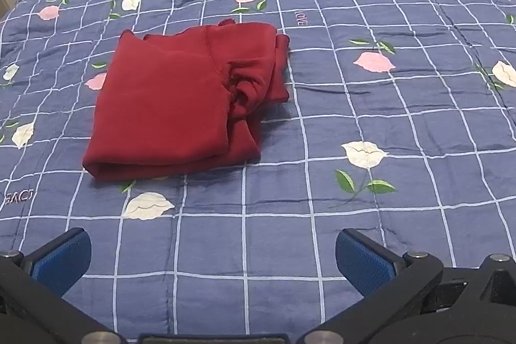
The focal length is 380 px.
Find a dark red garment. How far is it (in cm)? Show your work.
Position in the image: (179, 103)
Opposite edges: (95, 108), (286, 88)
Size in pixels = √((286 − 95)² + (108 − 88)²) = 192 px
Physical size ≈ 24.1 cm
Depth = focal length × physical size / size in pixels = 380 × 24.1 / 192 = 47.7 cm
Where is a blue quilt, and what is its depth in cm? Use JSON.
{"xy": [447, 121], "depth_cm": 40.2}
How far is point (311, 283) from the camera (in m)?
0.328
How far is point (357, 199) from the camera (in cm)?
37.1
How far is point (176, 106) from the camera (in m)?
0.447
